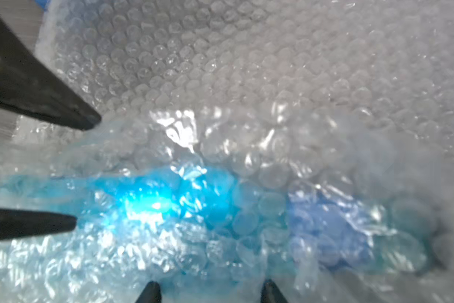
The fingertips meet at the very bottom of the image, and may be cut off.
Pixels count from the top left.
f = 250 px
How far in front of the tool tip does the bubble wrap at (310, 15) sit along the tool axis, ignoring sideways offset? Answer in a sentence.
That'd be 10.1cm.

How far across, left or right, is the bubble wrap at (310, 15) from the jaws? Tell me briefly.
Just about 5.3cm to the right.

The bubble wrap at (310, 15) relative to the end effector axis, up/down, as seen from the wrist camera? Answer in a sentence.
Go 8.8cm up.

